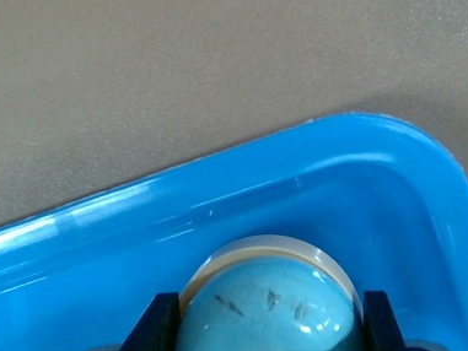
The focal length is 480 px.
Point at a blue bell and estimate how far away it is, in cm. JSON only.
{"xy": [268, 335], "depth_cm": 12.8}
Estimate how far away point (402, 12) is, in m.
0.166
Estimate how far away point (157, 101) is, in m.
0.173
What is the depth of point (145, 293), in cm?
17.7
